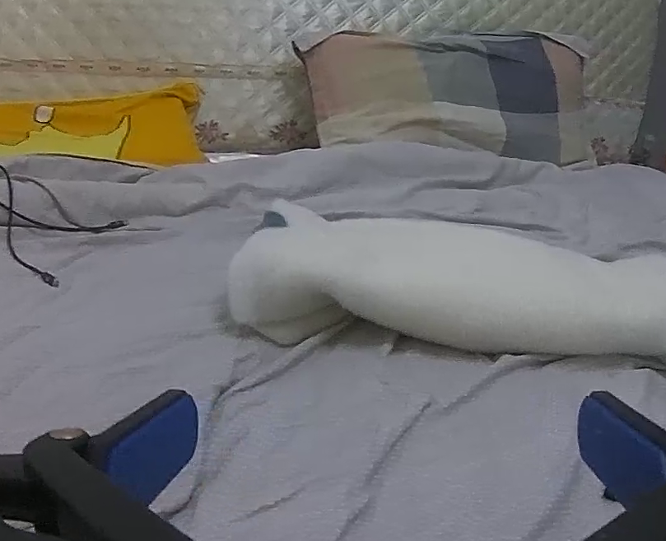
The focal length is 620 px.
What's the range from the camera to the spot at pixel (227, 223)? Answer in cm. 78 centimetres.
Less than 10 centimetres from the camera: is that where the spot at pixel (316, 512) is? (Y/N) N.
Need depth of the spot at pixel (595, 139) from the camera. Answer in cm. 150 centimetres.
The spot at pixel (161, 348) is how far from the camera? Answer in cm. 51 centimetres.
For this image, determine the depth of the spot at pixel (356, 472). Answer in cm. 39 centimetres.
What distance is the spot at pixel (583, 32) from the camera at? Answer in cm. 136 centimetres.
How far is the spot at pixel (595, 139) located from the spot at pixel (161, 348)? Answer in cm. 135 centimetres.
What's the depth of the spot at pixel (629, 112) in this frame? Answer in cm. 149 centimetres.
